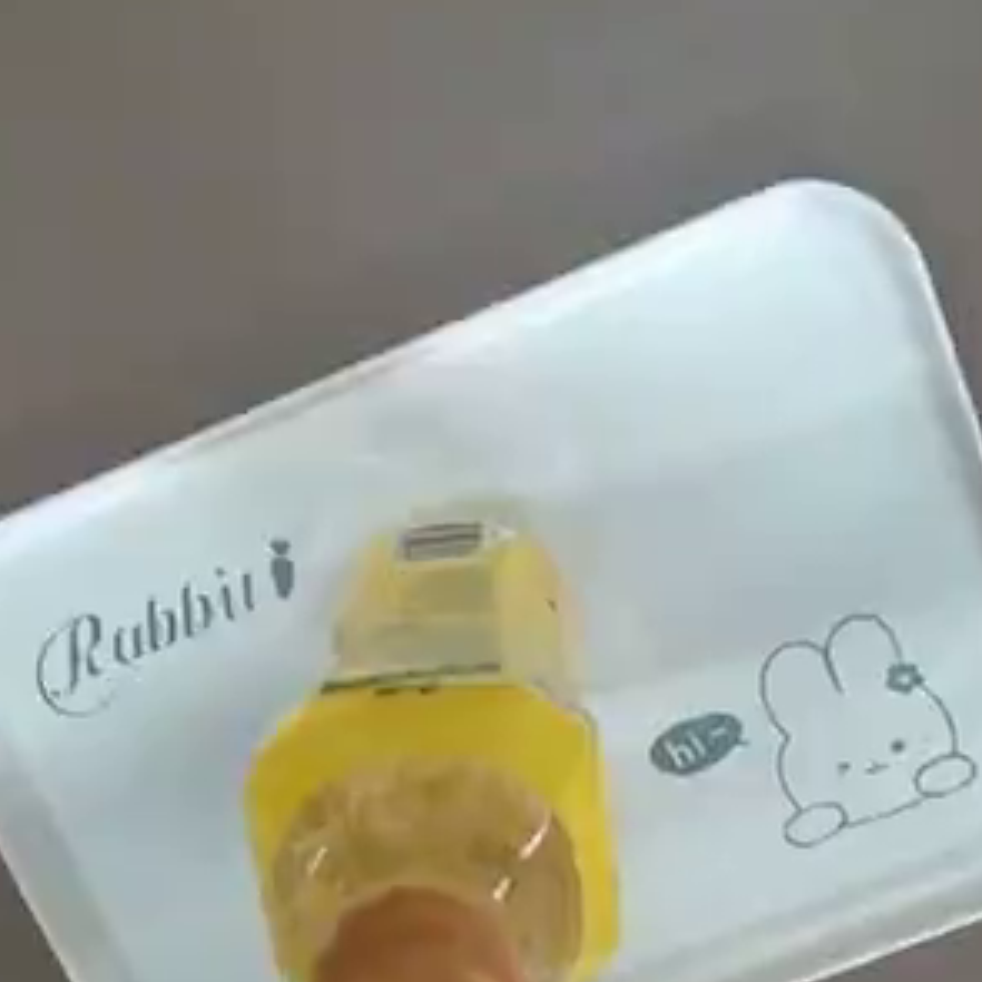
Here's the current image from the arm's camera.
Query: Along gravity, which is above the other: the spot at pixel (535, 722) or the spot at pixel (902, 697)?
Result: spot at pixel (535, 722)
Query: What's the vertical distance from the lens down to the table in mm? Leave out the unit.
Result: 365
